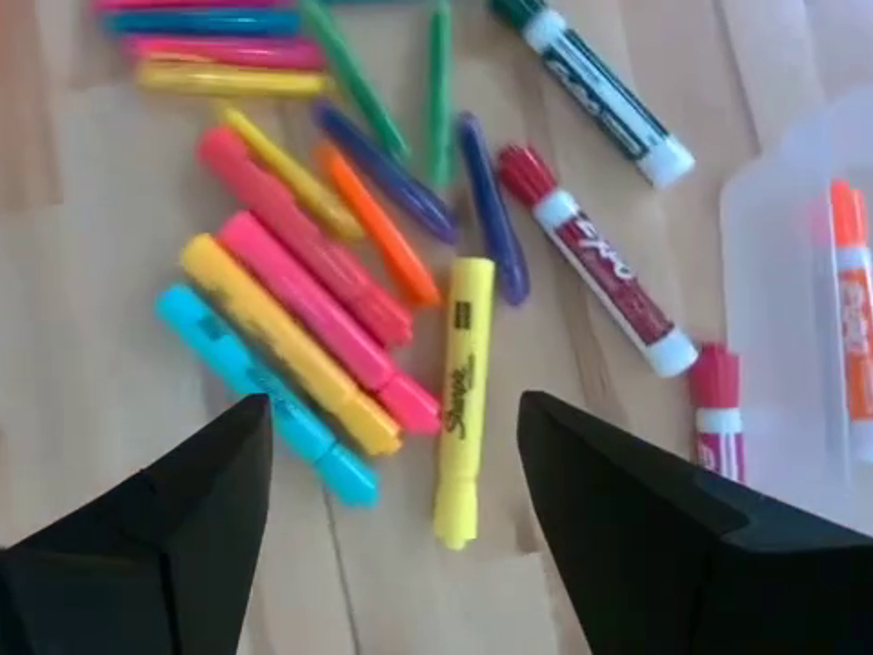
fingertip-to-pink highlighter located at (242, 235) displacement: Left 5.5 cm, up 0.3 cm and forward 14.6 cm.
fingertip-to-green marker located at (331, 37) displacement: Left 1.9 cm, up 8.2 cm and forward 19.4 cm.
fingertip-to-pink marker located at (264, 53) displacement: Left 4.9 cm, up 7.5 cm and forward 18.9 cm.
fingertip-to-yellow highlighter located at (315, 197) displacement: Left 2.6 cm, up 1.7 cm and forward 16.2 cm.
gap fingertips the yellow marker located at (211, 266): 15.6 cm.
